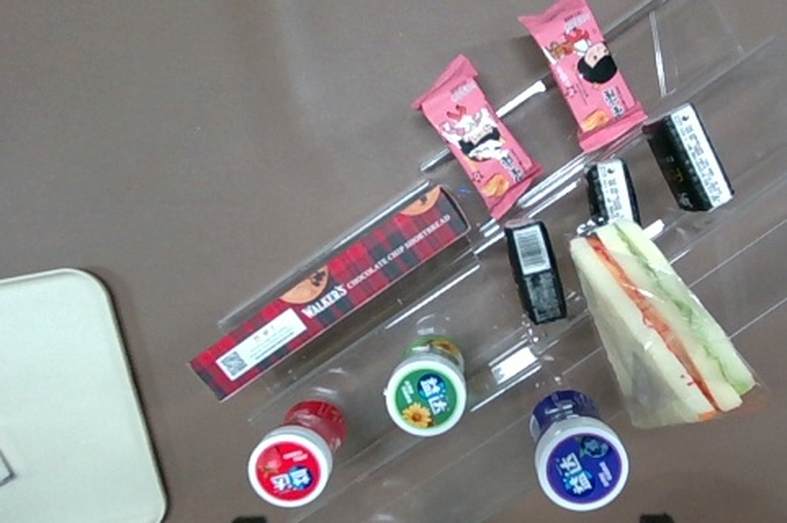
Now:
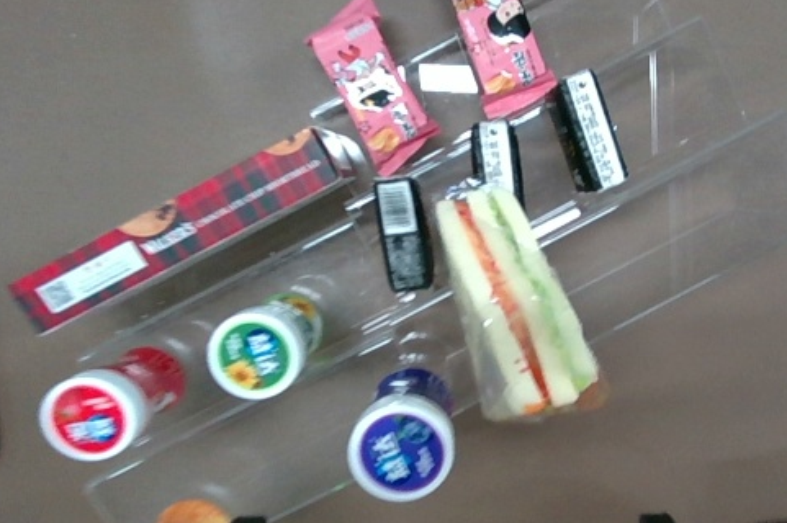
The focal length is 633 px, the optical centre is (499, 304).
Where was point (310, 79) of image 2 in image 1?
[410, 136]
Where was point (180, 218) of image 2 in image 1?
[332, 282]
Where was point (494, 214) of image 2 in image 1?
[626, 246]
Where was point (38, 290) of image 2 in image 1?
[217, 361]
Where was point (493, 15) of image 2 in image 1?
[582, 60]
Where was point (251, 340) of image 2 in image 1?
[423, 385]
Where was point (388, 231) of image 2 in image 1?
[526, 271]
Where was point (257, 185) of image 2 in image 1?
[398, 244]
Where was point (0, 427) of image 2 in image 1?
[169, 485]
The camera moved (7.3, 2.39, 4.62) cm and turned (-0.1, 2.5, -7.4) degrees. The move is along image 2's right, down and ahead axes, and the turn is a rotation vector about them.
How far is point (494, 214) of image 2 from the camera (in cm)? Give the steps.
In image 1: (626, 246)
Lens distortion: small
With the camera's turn undone = (626, 246) rotated by (0.1, -2.5, 7.4) degrees = (604, 260)
Disparity in x = 604 - 494 = 110 px
Pixels from centre = 604 - 499 = 105 px
Depth = (focal length * move right - pixels from centre * move ahead) / disparity = (633 * 7.3 - 105 * 4.62) / 110 = (4620.9 - 485.1) / 110 = 4135.8 / 110 = 37.6 cm
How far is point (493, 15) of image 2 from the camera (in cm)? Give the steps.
In image 1: (582, 60)
Lens distortion: small
With the camera's turn undone = (582, 60) rotated by (0.1, -2.5, 7.4) degrees = (585, 71)
Disparity in x = 585 - 493 = 92 px
Pixels from centre = 585 - 499 = 86 px
Depth = (focal length * move right - pixels from centre * move ahead) / disparity = (633 * 7.3 - 86 * 4.62) / 92 = (4620.9 - 397.32) / 92 = 4223.58 / 92 = 45.9 cm
